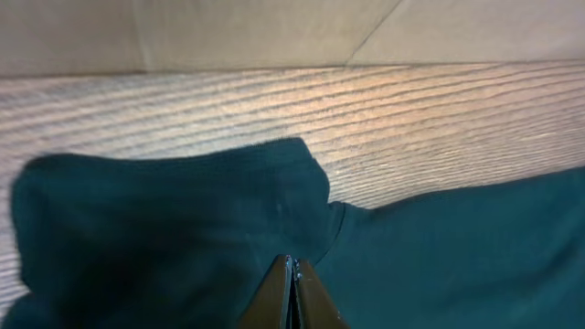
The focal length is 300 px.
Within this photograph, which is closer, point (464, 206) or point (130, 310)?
point (130, 310)

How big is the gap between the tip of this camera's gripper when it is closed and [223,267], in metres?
0.081

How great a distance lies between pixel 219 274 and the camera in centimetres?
16.2

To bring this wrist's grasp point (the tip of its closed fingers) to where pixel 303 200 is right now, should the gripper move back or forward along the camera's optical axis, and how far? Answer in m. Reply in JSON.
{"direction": "forward", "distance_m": 0.090}

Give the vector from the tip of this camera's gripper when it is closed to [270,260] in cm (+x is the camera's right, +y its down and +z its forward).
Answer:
(-1.3, 2.2, 7.8)

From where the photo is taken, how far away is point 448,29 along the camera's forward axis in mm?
217

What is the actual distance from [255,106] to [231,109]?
0.64 inches

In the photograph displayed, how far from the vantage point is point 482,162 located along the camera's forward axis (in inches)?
9.99

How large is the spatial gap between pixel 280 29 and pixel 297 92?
51 mm

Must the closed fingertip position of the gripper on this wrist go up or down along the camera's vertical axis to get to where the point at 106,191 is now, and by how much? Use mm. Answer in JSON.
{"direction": "up", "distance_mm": 20}

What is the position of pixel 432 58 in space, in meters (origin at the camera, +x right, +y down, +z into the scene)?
(0.122, -0.094, 0.259)

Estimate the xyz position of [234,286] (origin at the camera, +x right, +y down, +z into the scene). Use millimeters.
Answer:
(-32, 67, 163)

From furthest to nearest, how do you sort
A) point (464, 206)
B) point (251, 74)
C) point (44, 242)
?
point (464, 206) → point (251, 74) → point (44, 242)

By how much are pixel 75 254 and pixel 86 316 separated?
3.0cm

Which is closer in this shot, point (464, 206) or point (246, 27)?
point (246, 27)

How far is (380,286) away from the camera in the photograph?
0.621ft

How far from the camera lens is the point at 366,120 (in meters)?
0.226

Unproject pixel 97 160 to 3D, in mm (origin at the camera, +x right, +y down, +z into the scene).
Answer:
(-105, -3, 158)

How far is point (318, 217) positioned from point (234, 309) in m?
0.071

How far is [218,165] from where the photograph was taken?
177mm

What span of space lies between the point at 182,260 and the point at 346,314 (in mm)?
101

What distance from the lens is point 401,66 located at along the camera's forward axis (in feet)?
0.837

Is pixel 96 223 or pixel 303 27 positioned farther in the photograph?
pixel 303 27

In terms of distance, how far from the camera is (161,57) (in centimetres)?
16.9

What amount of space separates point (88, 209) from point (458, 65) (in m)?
0.316

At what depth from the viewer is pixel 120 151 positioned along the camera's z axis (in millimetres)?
165

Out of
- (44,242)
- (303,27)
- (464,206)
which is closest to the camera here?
(44,242)
